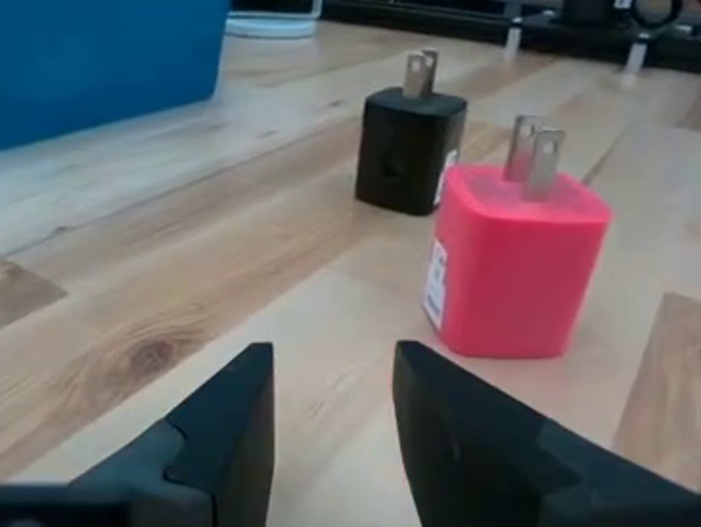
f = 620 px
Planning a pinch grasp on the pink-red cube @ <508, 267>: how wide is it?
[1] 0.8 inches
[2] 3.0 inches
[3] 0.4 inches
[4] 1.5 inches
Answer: 4
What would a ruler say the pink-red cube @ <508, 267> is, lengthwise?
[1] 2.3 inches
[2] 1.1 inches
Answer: 1
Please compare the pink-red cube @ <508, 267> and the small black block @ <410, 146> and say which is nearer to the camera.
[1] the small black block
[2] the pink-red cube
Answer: 2
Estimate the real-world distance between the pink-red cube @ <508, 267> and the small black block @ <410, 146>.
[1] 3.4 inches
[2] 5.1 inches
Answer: 1
